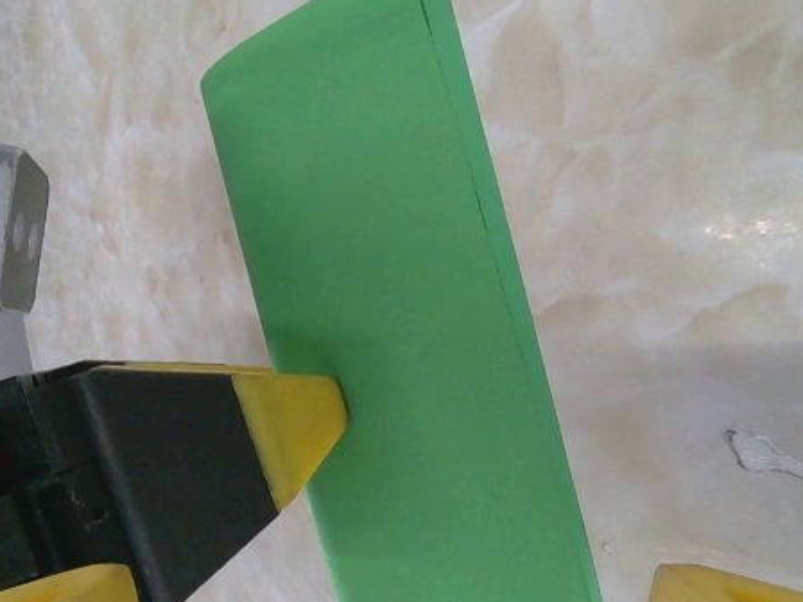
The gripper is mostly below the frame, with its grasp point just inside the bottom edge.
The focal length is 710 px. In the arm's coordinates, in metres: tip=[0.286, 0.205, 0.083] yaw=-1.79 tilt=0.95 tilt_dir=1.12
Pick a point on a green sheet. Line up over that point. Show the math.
Green sheet: pixel (346, 128)
Spot straight below the gripper: (694, 458)
Offset right in the picture ≈ -0.107 m
Offset up in the picture ≈ 0.063 m
Picture right, in the arm's axes = (cos(yaw), sin(yaw)) = (cos(-1.79), sin(-1.79)) = (-0.217, -0.976)
Picture up, in the arm's axes = (-sin(yaw), cos(yaw)) = (0.976, -0.217)
Move = offset right × picture right + offset up × picture up = -0.107 × (-0.217, -0.976) + 0.063 × (0.976, -0.217) = (0.085, 0.091) m
Goal = tip + move = (0.286, 0.205) + (0.085, 0.091) = (0.371, 0.296) m
Distance to move = √(0.085² + 0.091²) = 0.125 m
Lined up to begin with (within 0.02 m)? 0.125 ≥ 0.02, so no
